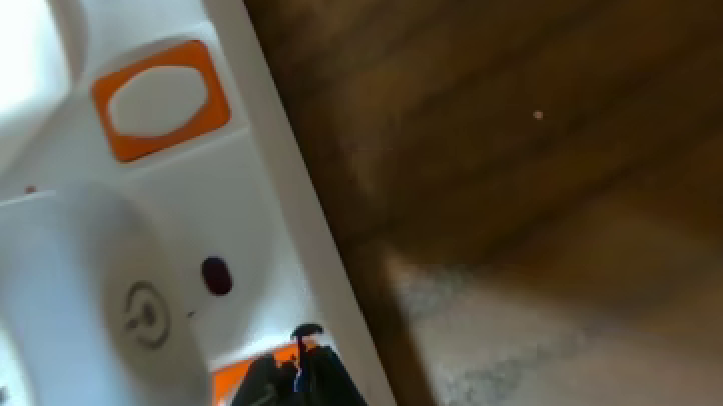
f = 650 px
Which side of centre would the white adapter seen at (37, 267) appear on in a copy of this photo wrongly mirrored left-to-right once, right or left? right
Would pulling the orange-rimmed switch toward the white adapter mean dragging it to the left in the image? yes
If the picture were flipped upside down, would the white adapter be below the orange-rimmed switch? no
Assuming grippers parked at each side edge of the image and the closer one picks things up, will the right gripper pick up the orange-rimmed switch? no
